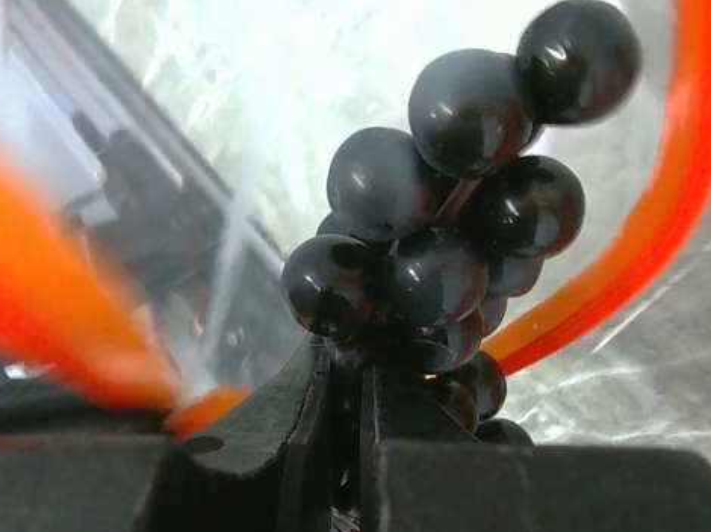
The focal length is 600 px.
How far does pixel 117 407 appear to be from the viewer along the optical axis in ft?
0.313

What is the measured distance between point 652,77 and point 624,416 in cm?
13.5

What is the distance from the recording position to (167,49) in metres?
0.388

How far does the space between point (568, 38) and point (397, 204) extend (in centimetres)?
3.8

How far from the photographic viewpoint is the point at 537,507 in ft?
0.102

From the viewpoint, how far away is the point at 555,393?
262mm

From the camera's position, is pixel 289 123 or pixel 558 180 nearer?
pixel 558 180

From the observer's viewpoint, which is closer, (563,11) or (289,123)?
(563,11)

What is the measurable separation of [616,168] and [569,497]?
0.207 m

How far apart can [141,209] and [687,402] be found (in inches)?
14.32

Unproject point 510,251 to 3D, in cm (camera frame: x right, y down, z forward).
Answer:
(2.9, -0.3, 10.9)

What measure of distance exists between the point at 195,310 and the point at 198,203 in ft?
0.261

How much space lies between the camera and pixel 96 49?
0.454 m

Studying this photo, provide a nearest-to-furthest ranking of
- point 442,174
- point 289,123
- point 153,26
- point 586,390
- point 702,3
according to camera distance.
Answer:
point 442,174
point 702,3
point 586,390
point 289,123
point 153,26

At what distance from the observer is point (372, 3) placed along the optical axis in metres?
0.267

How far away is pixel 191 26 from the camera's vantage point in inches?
14.32

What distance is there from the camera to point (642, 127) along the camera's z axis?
0.668ft

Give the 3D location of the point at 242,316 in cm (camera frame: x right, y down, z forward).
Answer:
(-7.7, 3.5, 40.9)

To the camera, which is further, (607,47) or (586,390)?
(586,390)

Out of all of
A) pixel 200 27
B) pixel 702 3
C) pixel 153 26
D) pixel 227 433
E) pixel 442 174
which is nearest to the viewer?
pixel 227 433

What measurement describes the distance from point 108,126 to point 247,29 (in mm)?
197

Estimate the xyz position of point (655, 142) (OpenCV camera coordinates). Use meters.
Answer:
(0.105, -0.043, 0.202)

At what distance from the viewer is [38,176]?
2.000 feet
